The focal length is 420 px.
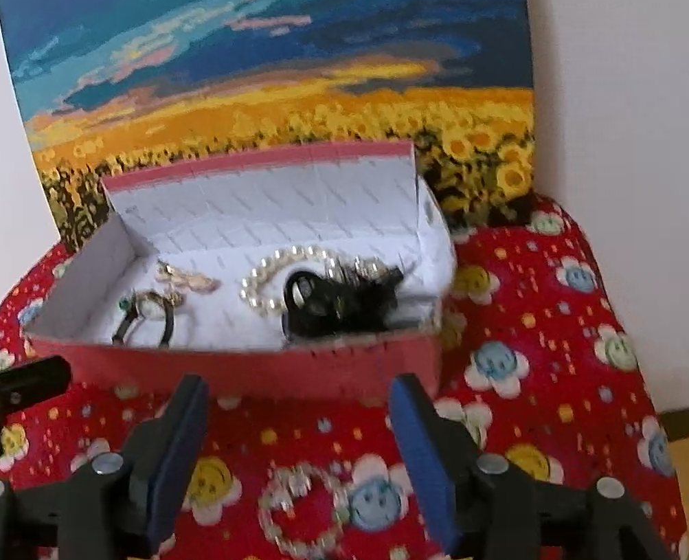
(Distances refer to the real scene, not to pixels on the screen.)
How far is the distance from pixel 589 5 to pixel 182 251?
45.0 cm

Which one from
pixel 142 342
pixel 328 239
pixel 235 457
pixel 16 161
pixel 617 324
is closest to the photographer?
pixel 235 457

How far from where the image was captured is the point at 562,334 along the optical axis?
245 millimetres

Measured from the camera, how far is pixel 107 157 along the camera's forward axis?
0.353 meters

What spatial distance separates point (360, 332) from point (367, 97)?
0.623 ft

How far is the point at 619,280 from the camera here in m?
0.435

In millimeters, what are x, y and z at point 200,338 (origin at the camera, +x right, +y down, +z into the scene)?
(-100, 41, 281)

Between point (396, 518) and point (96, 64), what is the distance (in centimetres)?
42.0

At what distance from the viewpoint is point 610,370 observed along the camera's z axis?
0.709ft

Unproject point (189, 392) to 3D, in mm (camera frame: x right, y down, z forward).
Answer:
(-39, 29, 101)

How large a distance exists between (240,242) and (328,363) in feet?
0.655

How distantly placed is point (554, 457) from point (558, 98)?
0.307m

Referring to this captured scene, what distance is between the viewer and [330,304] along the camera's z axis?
0.239 meters

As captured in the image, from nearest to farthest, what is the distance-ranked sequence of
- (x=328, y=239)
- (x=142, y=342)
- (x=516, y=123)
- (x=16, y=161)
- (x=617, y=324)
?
1. (x=617, y=324)
2. (x=142, y=342)
3. (x=516, y=123)
4. (x=328, y=239)
5. (x=16, y=161)

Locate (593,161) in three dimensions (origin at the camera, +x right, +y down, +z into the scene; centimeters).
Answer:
(25.3, -11.6, 35.8)

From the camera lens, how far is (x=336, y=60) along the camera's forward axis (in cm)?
29.4

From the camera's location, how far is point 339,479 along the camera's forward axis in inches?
7.60

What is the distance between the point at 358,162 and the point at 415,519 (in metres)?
0.243

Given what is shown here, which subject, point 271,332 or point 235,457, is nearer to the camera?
point 235,457

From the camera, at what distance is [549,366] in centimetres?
22.9

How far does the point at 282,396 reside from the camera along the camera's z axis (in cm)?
23.4

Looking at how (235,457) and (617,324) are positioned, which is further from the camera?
(617,324)

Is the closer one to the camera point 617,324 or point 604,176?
point 617,324
